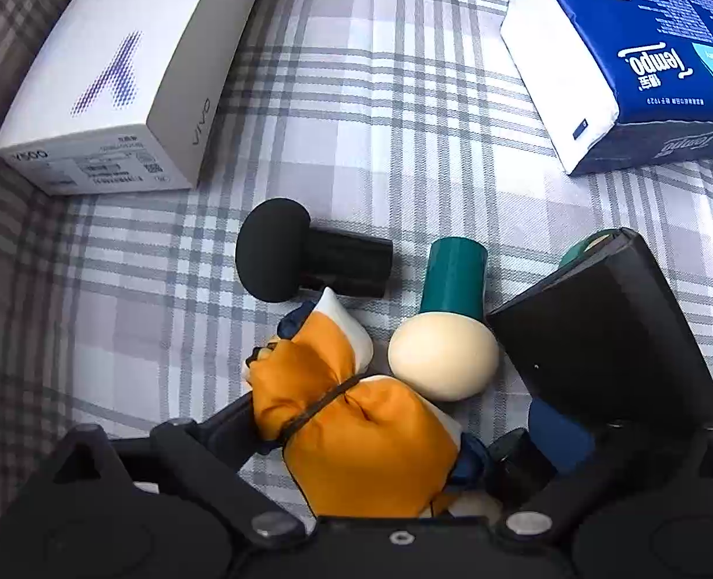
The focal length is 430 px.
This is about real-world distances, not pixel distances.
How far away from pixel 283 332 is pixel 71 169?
12.0 centimetres

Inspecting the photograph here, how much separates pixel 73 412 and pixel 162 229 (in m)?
0.094

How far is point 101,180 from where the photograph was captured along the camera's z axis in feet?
0.548

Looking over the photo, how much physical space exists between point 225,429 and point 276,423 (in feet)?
0.056

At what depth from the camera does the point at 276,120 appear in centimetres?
19.1

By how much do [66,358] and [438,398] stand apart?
166 millimetres

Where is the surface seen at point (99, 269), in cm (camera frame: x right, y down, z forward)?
(-12.0, -0.9, 17.7)

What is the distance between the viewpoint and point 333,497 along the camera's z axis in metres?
0.114

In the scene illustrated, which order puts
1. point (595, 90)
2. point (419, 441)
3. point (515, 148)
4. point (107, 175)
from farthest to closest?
point (515, 148), point (107, 175), point (595, 90), point (419, 441)

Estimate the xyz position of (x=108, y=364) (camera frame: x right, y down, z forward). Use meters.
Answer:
(-0.110, 0.032, 0.167)

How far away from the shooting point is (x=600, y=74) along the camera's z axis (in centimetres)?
13.4

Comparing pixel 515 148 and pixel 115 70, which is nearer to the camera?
pixel 115 70

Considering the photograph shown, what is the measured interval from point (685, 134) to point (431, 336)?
0.158 meters

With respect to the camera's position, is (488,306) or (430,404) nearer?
(430,404)

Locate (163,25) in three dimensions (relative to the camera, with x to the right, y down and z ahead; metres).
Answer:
(-0.082, -0.107, 0.141)

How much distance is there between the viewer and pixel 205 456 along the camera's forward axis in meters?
0.081

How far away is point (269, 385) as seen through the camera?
0.122m

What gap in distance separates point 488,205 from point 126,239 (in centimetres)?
16.4

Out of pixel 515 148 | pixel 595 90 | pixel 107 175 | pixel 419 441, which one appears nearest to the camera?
pixel 419 441

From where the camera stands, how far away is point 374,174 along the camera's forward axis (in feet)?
0.602

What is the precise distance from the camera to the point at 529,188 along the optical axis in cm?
18.2

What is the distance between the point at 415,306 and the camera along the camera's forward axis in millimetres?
171
